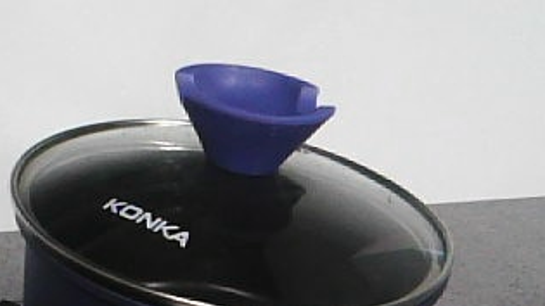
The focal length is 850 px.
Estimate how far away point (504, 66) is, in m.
0.71
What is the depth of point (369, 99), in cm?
66.2
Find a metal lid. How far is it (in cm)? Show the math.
Pixel: (220, 242)
Edge pixels: (13, 184), (447, 270)
Apparent size = √((447 − 13)² + (270 − 184)²) = 442 px
Physical size ≈ 15.9 cm
Distance from the camera = focal length × physical size ÷ apparent size = 850 × 15.9 ÷ 442 = 30.6 cm
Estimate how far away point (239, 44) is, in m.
0.59
